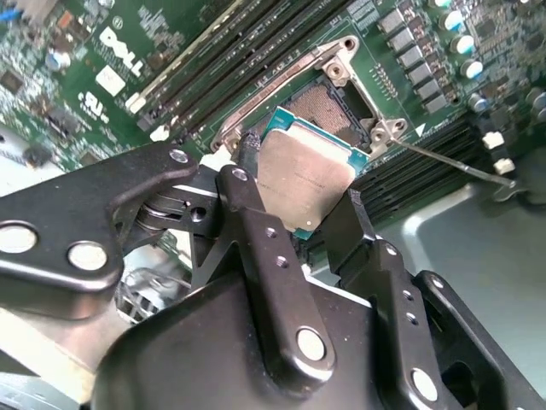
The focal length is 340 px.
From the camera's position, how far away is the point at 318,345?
63 millimetres

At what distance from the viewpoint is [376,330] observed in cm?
8.6

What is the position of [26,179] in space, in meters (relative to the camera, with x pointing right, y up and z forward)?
(-0.181, 0.017, 0.246)

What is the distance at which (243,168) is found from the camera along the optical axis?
11.7 cm

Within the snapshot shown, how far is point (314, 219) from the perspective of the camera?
0.528 feet

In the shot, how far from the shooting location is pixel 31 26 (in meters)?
0.175

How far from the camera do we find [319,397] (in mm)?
61

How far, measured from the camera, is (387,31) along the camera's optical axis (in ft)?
0.539

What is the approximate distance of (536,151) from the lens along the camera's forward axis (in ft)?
0.666

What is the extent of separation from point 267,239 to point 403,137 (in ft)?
0.495

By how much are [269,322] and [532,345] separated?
14.2cm

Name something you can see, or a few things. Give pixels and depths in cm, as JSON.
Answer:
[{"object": "cpu", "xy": [310, 183], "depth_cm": 15.1}]

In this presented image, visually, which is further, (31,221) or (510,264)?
(510,264)

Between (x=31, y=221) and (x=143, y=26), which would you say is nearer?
(x=31, y=221)

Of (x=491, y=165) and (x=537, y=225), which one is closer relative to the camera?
(x=537, y=225)

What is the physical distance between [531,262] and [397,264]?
101mm

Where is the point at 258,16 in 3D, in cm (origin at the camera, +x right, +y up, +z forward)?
(-0.7, 9.1, 16.5)

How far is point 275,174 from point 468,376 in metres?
0.098
